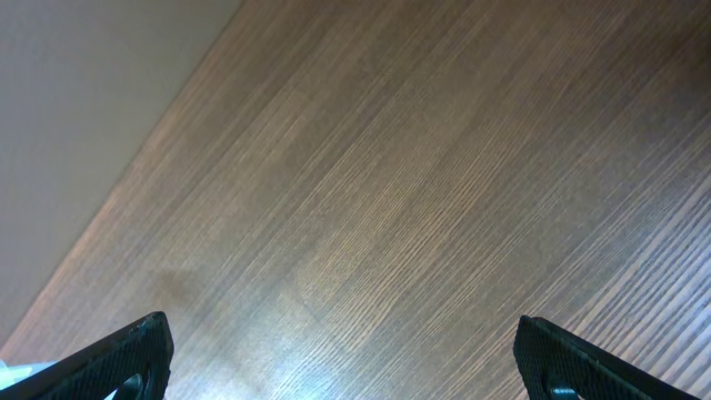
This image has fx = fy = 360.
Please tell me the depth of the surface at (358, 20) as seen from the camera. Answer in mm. 406 mm
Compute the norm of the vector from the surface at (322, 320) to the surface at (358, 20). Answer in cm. 32.8 cm
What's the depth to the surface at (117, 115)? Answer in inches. 17.4 in
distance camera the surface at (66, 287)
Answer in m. 0.483 m
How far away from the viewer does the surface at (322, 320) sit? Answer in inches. 14.0 in
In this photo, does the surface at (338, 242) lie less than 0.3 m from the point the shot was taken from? no
